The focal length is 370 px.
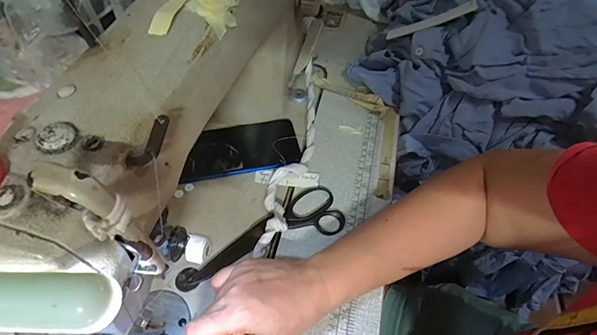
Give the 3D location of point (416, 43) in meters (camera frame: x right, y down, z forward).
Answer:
(0.161, -0.169, 0.507)

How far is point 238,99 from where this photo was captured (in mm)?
449

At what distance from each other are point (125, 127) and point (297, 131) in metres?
0.304

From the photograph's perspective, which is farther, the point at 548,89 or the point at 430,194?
the point at 548,89

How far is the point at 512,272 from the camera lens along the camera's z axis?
52.2cm

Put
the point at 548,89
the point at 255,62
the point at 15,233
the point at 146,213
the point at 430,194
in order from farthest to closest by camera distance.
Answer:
1. the point at 548,89
2. the point at 255,62
3. the point at 430,194
4. the point at 146,213
5. the point at 15,233

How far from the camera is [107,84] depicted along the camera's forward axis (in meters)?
0.216

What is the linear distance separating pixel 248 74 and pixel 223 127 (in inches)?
4.04

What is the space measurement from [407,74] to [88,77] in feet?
1.327

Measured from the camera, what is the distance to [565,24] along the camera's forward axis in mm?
455

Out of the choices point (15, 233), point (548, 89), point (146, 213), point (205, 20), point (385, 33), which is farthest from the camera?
point (385, 33)

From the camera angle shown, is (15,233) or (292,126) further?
(292,126)

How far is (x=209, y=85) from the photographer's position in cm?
27.0

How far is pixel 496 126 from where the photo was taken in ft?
1.567

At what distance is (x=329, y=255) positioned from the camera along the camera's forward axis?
0.336 metres

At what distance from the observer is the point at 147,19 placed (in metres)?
0.255

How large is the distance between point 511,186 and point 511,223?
0.106 feet

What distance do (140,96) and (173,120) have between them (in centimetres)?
2.4

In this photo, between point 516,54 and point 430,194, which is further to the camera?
point 516,54

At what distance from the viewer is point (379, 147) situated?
47.9cm

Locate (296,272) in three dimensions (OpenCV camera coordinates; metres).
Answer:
(-0.002, 0.093, 0.330)

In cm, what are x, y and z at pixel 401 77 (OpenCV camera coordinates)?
(14.2, -12.5, 51.7)

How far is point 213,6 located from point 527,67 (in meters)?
0.397
